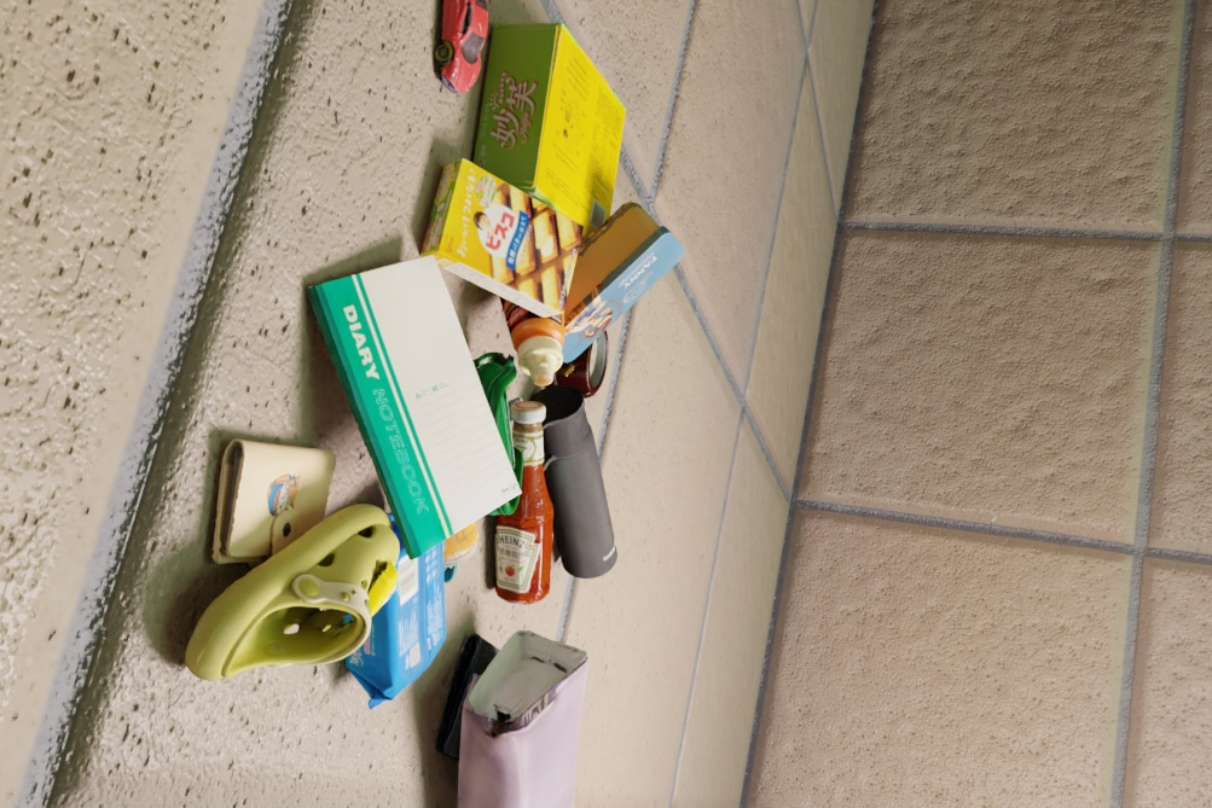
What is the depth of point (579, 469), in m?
1.199
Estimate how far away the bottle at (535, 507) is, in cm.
111.3
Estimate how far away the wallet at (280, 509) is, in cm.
75.6
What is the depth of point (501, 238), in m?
0.939
